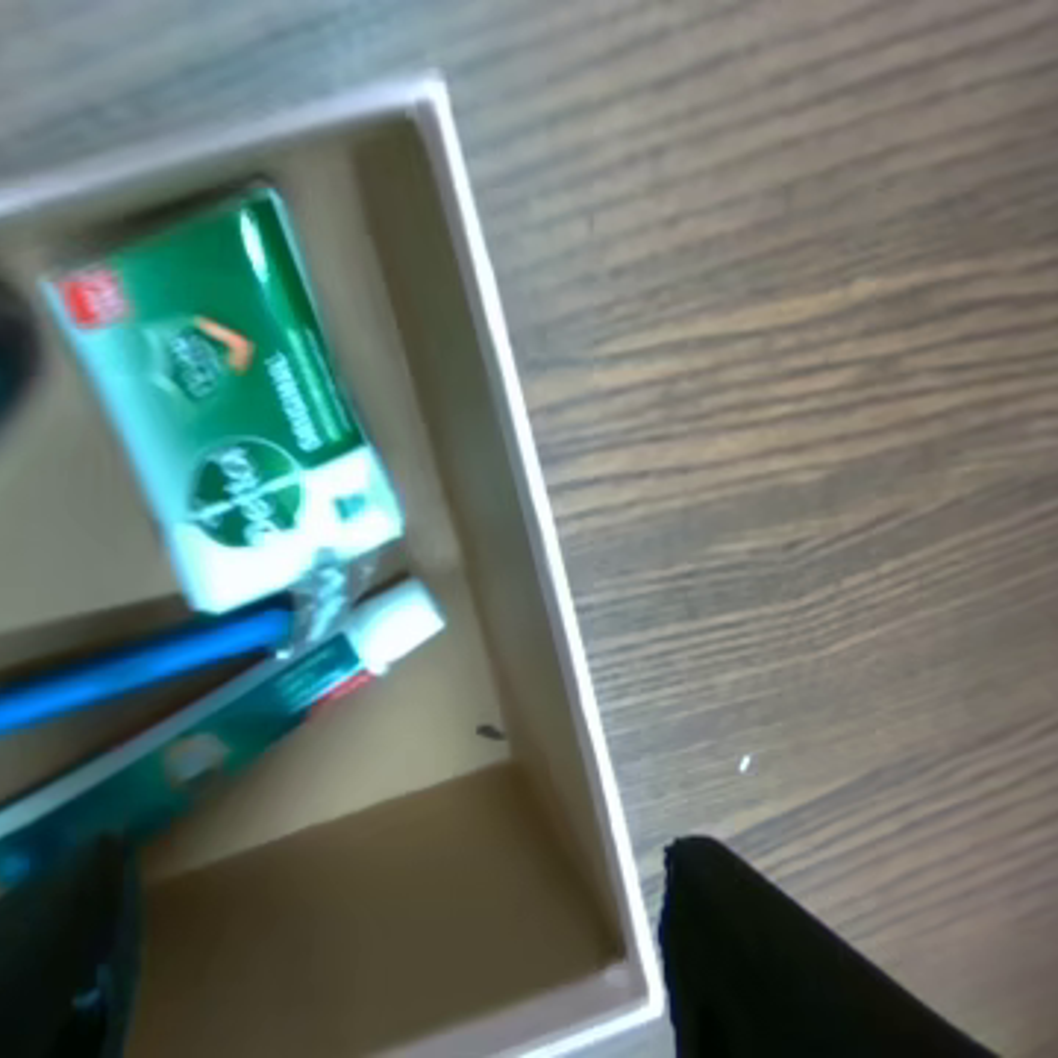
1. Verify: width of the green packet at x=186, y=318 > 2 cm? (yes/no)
yes
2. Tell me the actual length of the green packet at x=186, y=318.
It measures roughly 8.6 cm.
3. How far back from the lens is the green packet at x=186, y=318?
21.3 cm, roughly.
